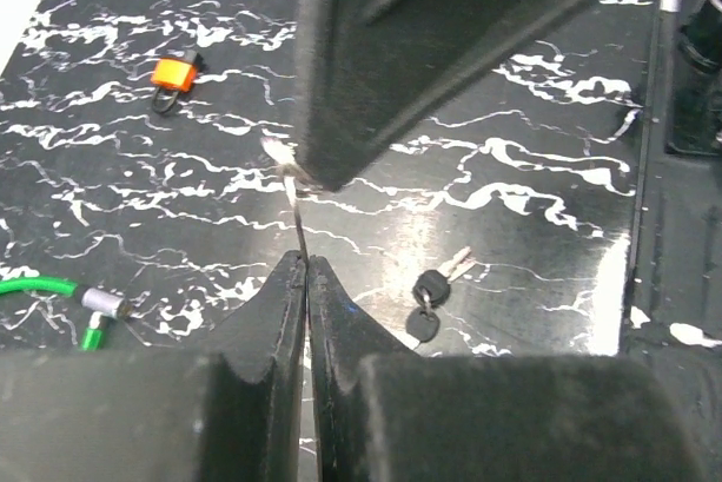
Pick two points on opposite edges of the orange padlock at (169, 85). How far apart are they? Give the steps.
Real size: about 6.5 cm
Opposite edges: (158, 113), (182, 55)
Size in pixels = sqrt((182 - 158)^2 + (113 - 55)^2) = 63 px
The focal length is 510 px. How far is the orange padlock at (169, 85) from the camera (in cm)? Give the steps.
Depth = focal length * real size / size in pixels = 510 * 6.5 / 63 = 52.6 cm
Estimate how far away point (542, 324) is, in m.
0.355
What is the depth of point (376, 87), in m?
0.103
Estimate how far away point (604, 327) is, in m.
0.343
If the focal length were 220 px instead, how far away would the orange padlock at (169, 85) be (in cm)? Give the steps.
Depth = focal length * real size / size in pixels = 220 * 6.5 / 63 = 22.7 cm
